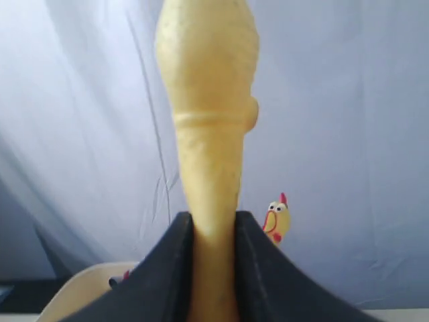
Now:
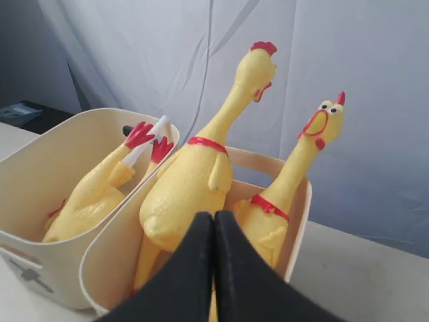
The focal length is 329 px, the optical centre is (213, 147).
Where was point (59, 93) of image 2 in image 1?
[29, 261]
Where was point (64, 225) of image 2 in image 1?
out of view
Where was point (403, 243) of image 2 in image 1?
[380, 299]
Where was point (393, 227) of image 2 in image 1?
[365, 287]
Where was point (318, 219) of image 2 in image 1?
hidden
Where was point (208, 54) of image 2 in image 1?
[167, 190]
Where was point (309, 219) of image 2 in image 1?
hidden
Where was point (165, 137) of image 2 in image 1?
hidden
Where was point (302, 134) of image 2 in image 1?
hidden
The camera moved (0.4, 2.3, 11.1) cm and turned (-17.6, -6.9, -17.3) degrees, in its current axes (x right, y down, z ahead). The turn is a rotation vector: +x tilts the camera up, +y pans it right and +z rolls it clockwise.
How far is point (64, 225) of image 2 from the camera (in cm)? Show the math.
Match in image 1: out of view, so can't triangulate
Depth by eye ≈ 40.1 cm
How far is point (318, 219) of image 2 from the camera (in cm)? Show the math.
Match in image 1: hidden, so can't triangulate
Depth by eye ≈ 66.7 cm
